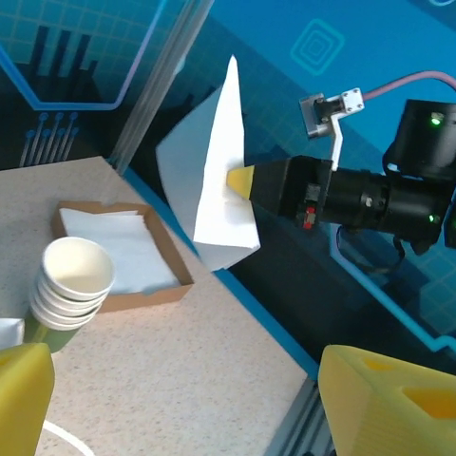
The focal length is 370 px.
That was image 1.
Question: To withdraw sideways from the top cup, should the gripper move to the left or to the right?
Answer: right

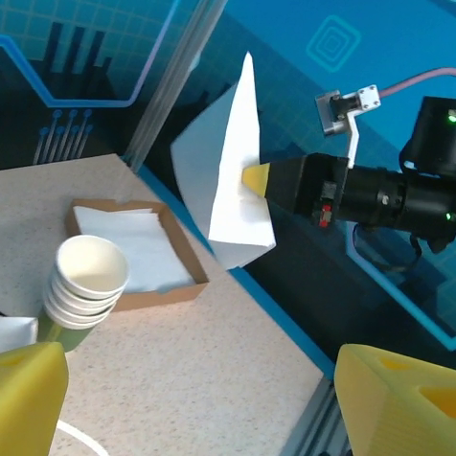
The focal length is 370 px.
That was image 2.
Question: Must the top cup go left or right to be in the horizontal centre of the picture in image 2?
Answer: right

